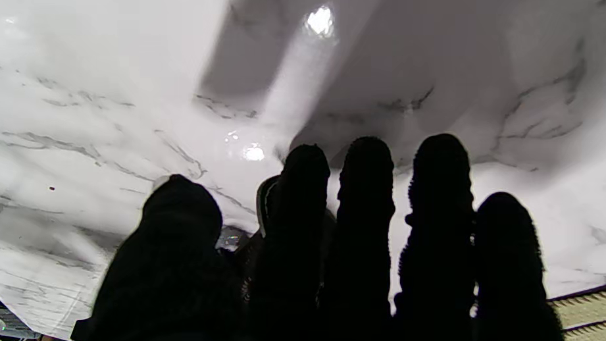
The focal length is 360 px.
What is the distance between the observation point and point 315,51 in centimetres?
10.6

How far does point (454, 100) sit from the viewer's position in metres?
0.11

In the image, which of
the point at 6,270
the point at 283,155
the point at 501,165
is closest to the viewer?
the point at 501,165

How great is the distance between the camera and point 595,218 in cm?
13.2

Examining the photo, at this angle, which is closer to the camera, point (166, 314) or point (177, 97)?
point (166, 314)

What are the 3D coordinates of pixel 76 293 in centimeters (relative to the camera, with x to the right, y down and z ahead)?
(-25.0, 13.7, 42.4)

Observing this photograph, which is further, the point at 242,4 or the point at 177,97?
the point at 177,97

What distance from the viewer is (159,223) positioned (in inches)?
3.48

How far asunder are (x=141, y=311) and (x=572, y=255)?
179 mm

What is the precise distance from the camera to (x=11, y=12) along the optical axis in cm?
12.3

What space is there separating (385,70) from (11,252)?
0.38m

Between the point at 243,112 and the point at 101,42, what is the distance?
4.8 cm

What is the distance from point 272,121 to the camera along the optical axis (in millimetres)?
133

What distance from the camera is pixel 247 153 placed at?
151 mm

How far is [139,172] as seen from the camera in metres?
0.18

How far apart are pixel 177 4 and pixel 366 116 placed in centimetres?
6.4

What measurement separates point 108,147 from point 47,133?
0.03 metres

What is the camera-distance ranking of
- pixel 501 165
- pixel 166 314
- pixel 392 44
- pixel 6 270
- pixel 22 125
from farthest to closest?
1. pixel 6 270
2. pixel 22 125
3. pixel 501 165
4. pixel 392 44
5. pixel 166 314

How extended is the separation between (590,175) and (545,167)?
1.6 centimetres

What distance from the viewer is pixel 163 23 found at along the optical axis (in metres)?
0.11

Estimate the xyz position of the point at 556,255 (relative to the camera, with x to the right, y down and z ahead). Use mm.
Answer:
(121, 40, 158)

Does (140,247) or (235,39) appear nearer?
(140,247)

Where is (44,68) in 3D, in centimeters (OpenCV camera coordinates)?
(-9.2, -3.7, 14.0)
